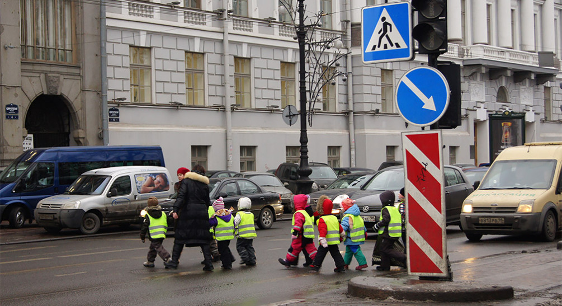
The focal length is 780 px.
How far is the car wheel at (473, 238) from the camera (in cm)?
1717.2
